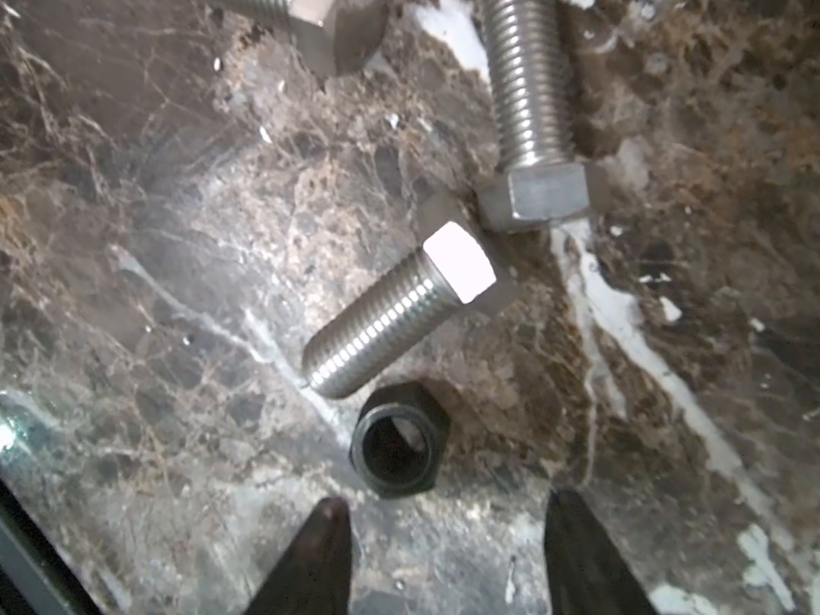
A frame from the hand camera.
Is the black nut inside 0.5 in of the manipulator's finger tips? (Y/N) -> N
